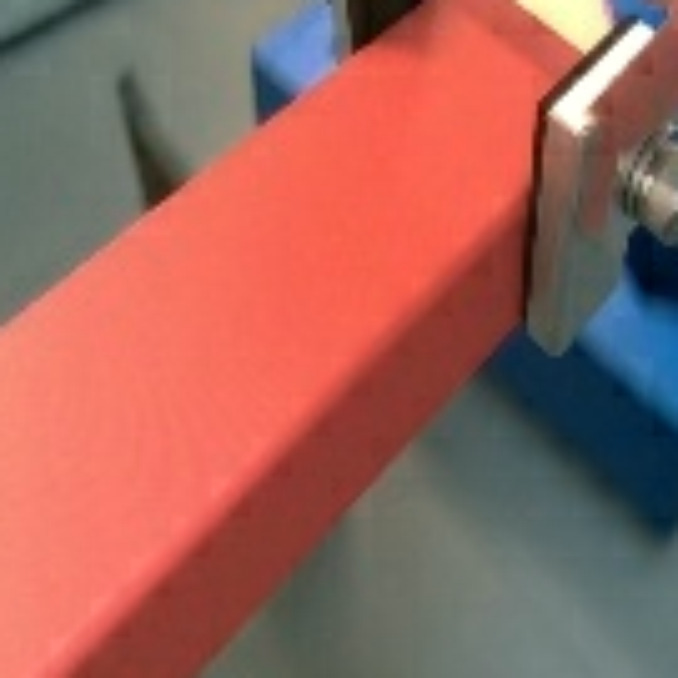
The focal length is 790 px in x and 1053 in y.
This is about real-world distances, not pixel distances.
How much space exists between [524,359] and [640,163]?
18.7cm

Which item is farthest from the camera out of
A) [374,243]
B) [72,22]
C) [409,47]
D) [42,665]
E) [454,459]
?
[72,22]

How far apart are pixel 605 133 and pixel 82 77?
1.202 feet

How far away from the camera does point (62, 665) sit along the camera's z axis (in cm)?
9.6

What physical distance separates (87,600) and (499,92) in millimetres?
88

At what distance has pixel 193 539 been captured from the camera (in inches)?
4.03

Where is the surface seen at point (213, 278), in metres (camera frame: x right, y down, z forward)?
(-0.018, -0.007, 0.120)

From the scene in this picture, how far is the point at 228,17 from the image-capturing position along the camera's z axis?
449mm

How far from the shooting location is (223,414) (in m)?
0.11

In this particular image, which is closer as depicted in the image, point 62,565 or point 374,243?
point 62,565

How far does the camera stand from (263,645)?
27.1 centimetres

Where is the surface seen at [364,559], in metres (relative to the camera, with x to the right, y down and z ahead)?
(0.010, 0.060, 0.285)

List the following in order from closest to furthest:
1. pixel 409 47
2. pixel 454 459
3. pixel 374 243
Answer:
pixel 374 243 < pixel 409 47 < pixel 454 459

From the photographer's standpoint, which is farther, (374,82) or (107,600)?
(374,82)

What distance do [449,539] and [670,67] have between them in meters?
0.20

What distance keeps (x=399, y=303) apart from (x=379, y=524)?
0.18 m

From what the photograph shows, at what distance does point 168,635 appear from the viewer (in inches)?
4.20

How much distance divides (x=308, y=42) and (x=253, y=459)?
26.9 centimetres

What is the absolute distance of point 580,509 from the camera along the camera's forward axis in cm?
29.0

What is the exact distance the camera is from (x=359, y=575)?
0.28 meters

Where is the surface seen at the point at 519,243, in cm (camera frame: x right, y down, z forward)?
(3.0, -1.2, 12.9)

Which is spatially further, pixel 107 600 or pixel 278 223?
pixel 278 223

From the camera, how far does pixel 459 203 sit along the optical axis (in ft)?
0.41
